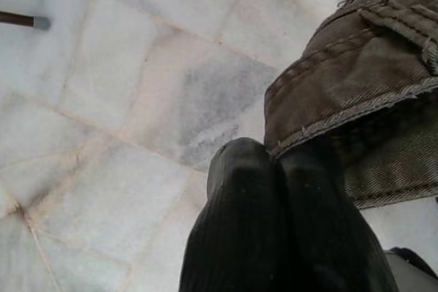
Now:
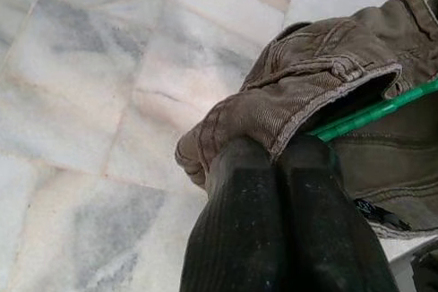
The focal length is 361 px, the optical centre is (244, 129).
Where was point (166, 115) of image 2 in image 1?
out of view
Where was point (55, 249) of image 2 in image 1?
[165, 105]
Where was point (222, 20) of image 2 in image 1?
out of view
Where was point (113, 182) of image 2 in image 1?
[225, 50]
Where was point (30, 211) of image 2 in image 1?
[147, 65]
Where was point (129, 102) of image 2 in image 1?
out of view
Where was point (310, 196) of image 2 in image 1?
on the gripper
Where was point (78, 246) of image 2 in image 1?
[185, 107]
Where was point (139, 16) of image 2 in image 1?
out of view
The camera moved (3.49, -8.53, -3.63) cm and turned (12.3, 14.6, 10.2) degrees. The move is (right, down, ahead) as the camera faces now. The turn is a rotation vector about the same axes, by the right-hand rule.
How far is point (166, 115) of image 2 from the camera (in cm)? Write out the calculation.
Match in image 1: out of view, so can't triangulate
Estimated depth ≈ 77.9 cm
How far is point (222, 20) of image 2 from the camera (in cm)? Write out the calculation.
Match in image 1: out of view, so can't triangulate
Estimated depth ≈ 86.9 cm
